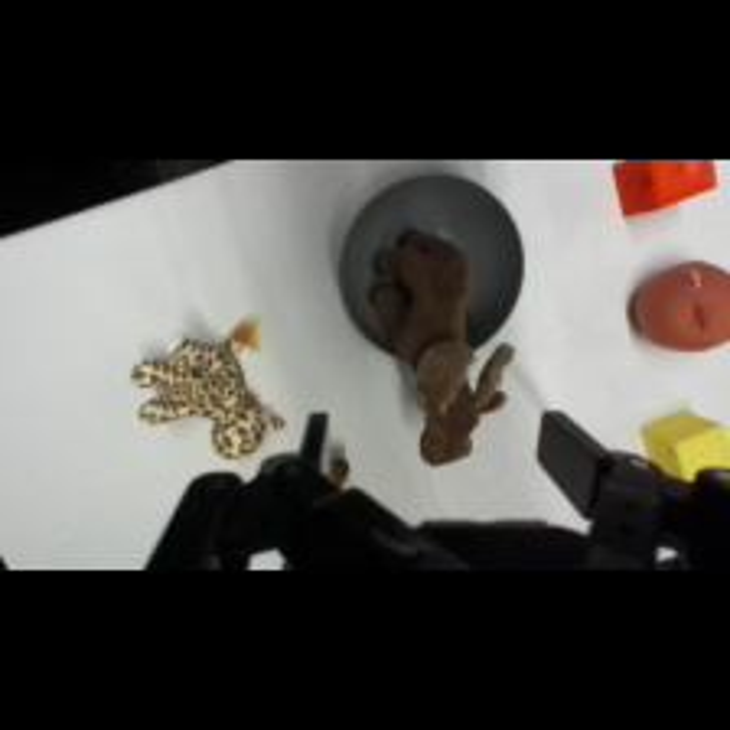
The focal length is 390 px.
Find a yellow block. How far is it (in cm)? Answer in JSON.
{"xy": [686, 444], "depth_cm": 43.4}
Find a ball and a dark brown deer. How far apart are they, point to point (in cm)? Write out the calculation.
Ball: pixel (686, 304), depth ≈ 39.0 cm
Dark brown deer: pixel (435, 327), depth ≈ 36.0 cm
Gap in the image plane ≈ 25.4 cm
Depth gap = 39.0 - 36.0 = 3.0 cm
Straight-line distance = √(gap in the image plane² + depth gap²) = √(25.4² + 3.0²) = 25.6 cm
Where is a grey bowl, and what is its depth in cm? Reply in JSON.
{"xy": [490, 229], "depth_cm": 40.1}
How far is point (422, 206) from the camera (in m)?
0.410
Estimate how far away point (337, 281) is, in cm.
43.5
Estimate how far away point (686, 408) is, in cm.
48.2
